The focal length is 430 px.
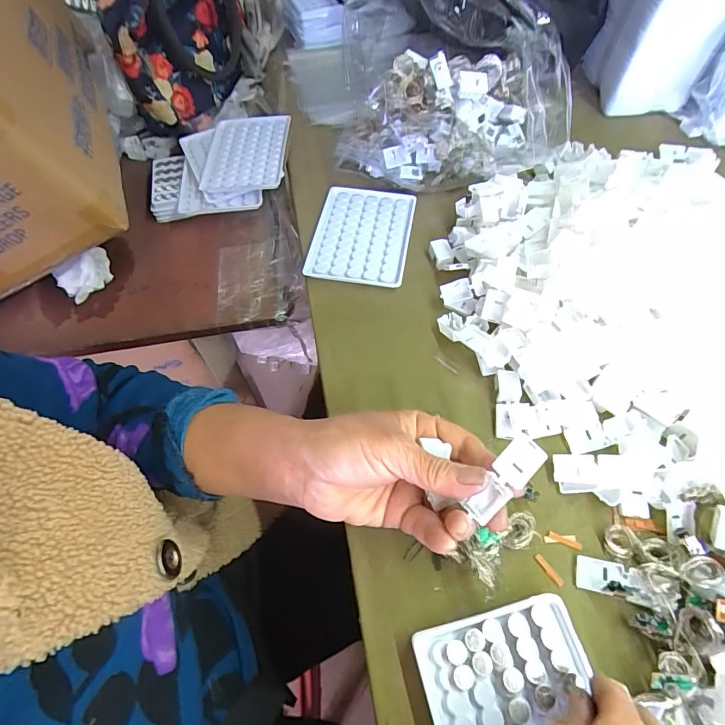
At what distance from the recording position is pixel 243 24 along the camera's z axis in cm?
63.4

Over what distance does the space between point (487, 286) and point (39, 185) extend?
1.247ft

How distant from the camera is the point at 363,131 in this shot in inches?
17.71

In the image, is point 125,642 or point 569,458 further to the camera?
point 569,458

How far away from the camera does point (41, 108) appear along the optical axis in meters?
0.354

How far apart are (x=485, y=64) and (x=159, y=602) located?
1.762 ft

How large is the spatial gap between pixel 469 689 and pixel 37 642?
0.718 ft

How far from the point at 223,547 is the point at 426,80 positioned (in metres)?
0.480

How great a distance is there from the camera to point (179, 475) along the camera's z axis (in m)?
0.298

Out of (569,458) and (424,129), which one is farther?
(424,129)

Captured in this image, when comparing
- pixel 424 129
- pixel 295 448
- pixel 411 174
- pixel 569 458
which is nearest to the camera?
pixel 295 448

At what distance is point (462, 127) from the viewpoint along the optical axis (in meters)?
0.421

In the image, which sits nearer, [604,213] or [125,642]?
[125,642]

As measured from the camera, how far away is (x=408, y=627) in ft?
0.885

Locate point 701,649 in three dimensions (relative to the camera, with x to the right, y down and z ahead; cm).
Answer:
(19.2, 16.2, 24.4)

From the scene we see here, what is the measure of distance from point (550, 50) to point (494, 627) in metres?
0.460

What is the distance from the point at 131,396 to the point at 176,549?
0.391ft

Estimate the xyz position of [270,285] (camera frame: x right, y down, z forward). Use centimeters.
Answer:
(-9.9, -8.2, 46.4)

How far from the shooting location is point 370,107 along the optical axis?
0.402m

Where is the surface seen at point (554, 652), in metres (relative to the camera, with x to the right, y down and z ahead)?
(0.111, 0.168, 0.249)

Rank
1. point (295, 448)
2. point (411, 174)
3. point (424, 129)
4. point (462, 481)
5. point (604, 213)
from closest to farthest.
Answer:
point (462, 481), point (295, 448), point (604, 213), point (424, 129), point (411, 174)

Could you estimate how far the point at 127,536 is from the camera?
253 mm

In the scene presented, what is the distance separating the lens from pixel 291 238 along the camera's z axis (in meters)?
0.500
